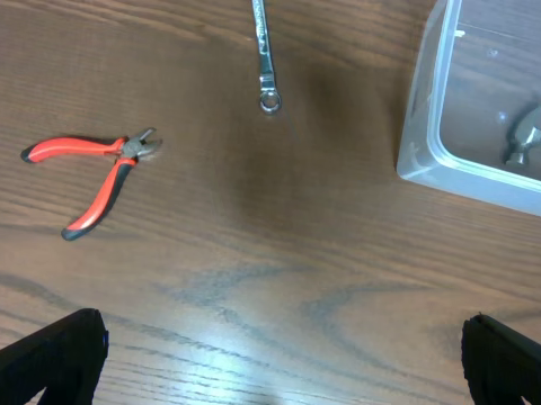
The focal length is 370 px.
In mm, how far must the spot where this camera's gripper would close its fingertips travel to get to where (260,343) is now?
214

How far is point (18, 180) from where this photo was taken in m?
0.310

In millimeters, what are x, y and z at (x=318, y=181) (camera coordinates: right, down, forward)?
(41, -18, 312)

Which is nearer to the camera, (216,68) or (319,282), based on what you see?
(319,282)

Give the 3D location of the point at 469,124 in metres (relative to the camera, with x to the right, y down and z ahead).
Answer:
(0.177, -0.070, 0.318)

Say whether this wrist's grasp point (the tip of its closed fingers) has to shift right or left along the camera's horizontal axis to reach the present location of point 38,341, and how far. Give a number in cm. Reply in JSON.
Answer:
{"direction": "left", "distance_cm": 5.0}

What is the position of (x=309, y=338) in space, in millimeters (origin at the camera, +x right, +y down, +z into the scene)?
(32, 110, 294)

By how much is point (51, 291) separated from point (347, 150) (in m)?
0.270

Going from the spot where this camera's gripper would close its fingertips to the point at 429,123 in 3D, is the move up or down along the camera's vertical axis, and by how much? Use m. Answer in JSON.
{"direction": "up", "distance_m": 0.083}

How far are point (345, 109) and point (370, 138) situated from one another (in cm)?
3.4

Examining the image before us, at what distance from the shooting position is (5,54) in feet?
1.071

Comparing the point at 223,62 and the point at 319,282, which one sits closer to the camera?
the point at 319,282

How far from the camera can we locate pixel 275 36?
33.1cm

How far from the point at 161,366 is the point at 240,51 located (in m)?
0.274

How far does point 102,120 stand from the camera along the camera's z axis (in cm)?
31.8

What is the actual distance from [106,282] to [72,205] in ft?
0.231

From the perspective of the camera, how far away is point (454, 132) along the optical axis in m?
0.317

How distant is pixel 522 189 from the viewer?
9.10 inches

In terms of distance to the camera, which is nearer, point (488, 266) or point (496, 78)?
point (488, 266)

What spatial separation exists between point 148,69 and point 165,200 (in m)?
0.119

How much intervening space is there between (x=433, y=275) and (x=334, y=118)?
15.8 cm

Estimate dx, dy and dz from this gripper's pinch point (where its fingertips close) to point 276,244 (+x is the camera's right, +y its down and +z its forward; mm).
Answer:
(2, 1, 209)

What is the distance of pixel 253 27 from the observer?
332 millimetres

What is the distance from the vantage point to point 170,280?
30.0cm

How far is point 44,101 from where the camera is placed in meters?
0.320
